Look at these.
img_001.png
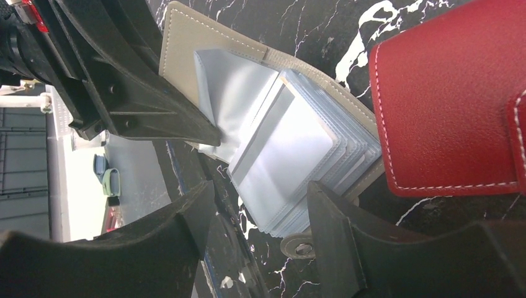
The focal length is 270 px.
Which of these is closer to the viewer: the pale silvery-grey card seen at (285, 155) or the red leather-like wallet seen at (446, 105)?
The red leather-like wallet.
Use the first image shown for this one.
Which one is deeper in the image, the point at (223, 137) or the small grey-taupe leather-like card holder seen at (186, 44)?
The point at (223, 137).
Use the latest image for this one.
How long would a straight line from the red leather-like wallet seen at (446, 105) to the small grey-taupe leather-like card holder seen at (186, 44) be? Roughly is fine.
About 132 mm.
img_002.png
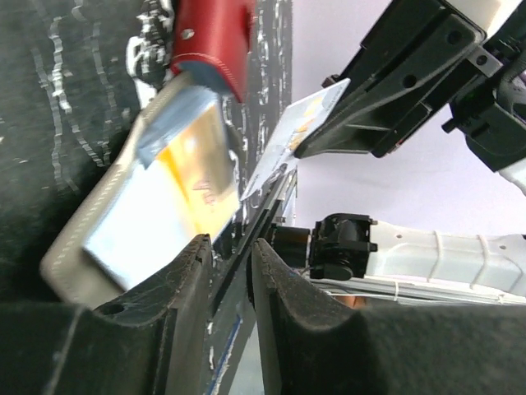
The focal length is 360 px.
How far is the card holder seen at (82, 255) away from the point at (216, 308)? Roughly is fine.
About 245 mm.
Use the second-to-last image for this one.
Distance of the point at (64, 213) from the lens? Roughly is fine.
About 2038 mm.
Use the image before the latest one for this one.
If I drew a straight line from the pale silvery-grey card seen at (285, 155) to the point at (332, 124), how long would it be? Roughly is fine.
About 34 mm.
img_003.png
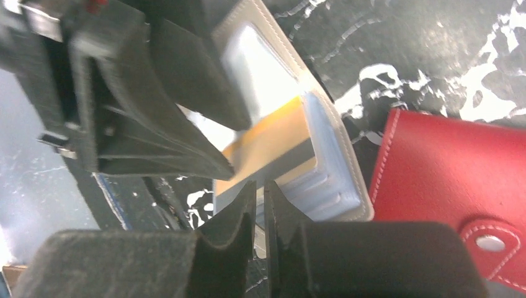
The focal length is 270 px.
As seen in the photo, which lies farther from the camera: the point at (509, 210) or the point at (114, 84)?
The point at (509, 210).
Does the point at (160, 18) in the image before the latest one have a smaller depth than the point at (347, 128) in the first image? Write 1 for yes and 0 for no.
0
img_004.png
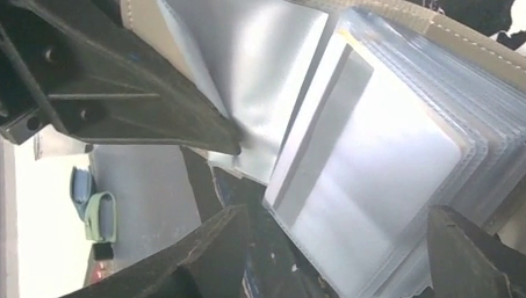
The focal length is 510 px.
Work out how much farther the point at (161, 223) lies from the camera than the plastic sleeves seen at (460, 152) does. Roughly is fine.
About 462 mm.
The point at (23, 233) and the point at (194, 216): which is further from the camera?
The point at (23, 233).
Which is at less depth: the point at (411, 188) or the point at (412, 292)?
The point at (411, 188).
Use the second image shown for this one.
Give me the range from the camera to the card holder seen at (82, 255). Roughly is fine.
About 127 mm.
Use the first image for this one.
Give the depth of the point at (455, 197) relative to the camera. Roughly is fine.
About 122 mm.
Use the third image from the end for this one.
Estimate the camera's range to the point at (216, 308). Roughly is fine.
About 354 mm.
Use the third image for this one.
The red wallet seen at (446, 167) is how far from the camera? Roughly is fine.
About 122 mm.
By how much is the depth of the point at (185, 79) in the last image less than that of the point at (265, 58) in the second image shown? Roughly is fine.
269 mm.
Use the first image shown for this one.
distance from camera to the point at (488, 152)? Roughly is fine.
About 85 mm.
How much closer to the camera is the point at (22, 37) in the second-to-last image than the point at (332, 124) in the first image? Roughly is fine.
54 mm.
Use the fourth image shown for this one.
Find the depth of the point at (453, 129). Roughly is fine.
About 127 mm.
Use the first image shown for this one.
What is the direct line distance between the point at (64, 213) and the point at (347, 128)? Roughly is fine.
About 2508 mm.
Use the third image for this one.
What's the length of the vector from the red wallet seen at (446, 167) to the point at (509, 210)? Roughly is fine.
About 29 mm.
